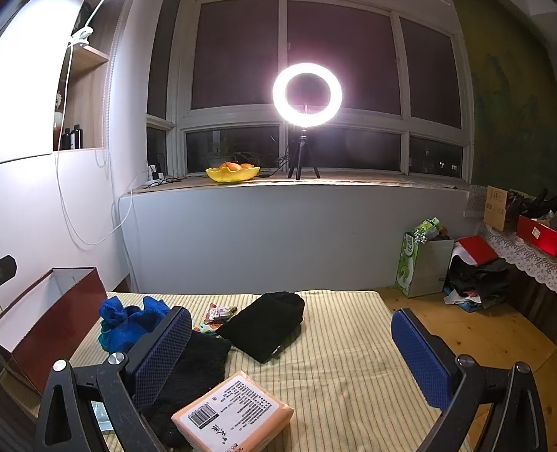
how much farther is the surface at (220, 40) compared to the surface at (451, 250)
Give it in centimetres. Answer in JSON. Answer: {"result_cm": 47.4}
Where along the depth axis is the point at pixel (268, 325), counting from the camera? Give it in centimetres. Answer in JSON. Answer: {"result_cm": 35.5}
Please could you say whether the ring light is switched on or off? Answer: Switched on
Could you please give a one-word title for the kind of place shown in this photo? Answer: Room
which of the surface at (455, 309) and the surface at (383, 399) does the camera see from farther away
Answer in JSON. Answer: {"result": "surface at (455, 309)"}
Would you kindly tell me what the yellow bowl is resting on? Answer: The yellow bowl is resting on the ledge below the window.
